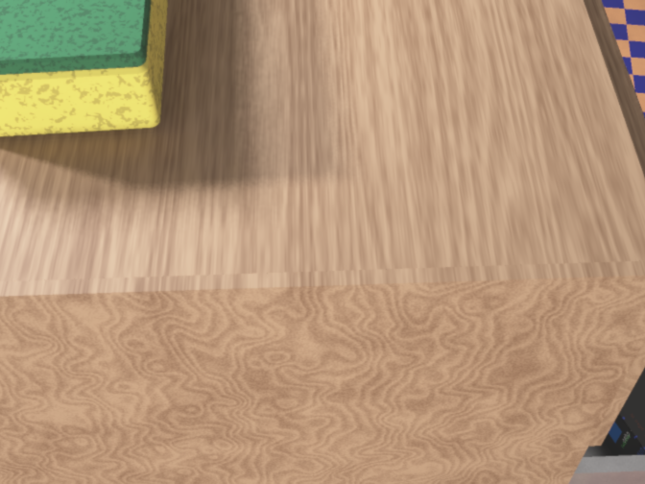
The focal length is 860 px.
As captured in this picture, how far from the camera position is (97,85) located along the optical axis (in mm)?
287

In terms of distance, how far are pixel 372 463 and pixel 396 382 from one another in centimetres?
7.1

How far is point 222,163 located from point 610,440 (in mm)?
345

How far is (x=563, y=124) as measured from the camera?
0.999ft

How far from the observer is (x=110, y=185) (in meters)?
0.290

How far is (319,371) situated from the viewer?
0.304 m

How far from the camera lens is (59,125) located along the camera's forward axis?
0.984 feet

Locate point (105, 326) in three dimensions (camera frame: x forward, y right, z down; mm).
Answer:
(278, -70, 27)

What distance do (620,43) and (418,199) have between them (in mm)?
812

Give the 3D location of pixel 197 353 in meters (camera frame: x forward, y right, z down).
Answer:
(0.292, -0.042, 0.038)

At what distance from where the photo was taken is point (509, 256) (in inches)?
10.59

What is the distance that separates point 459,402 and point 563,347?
50 millimetres

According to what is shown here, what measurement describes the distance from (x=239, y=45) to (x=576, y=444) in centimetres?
21.3

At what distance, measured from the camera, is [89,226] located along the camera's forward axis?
27.9 centimetres

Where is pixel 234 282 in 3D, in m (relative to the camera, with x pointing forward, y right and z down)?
(0.264, -0.027, 0.012)

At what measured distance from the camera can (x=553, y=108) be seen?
1.016 ft

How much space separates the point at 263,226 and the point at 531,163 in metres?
0.094

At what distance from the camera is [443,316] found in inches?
10.96
